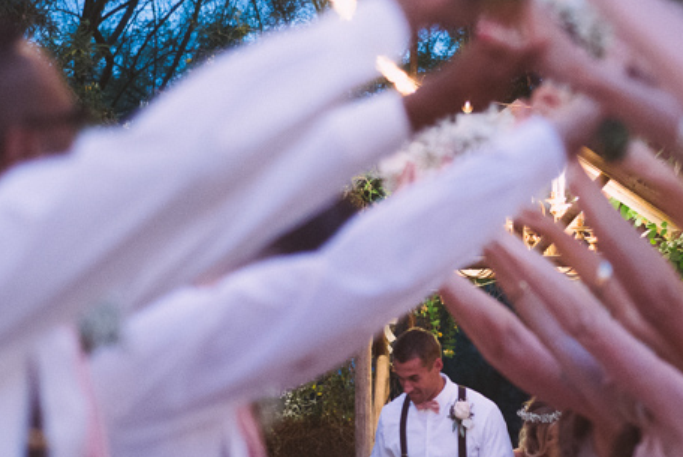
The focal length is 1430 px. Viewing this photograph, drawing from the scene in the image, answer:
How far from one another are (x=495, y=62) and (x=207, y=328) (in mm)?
706

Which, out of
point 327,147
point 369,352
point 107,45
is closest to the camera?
point 327,147

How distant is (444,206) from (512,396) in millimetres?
27435

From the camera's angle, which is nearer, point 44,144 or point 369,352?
point 44,144

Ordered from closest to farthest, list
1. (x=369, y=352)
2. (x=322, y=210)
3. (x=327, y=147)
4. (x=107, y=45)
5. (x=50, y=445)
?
1. (x=50, y=445)
2. (x=327, y=147)
3. (x=322, y=210)
4. (x=369, y=352)
5. (x=107, y=45)

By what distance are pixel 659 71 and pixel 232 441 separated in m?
0.87

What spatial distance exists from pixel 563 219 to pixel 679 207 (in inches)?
151

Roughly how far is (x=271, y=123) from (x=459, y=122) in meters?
1.80

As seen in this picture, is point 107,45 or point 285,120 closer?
point 285,120

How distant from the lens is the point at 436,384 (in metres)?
8.42

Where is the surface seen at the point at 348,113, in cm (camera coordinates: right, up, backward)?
(1, 17, -218)

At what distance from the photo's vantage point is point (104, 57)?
16.2 metres

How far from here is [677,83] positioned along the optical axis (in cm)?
172

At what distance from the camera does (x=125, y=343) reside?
78.4 inches

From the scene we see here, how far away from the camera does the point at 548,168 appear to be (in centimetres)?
226

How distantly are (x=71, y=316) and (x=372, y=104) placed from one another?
2.13ft

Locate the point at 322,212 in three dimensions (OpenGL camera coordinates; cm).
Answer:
(-4, 3, -288)

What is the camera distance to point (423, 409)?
846 cm

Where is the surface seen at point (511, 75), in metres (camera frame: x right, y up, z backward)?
(0.29, 0.26, -2.44)

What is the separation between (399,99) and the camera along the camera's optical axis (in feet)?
7.36

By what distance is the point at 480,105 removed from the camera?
265cm

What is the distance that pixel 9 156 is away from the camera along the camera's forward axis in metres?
1.95

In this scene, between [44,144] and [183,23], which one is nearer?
[44,144]
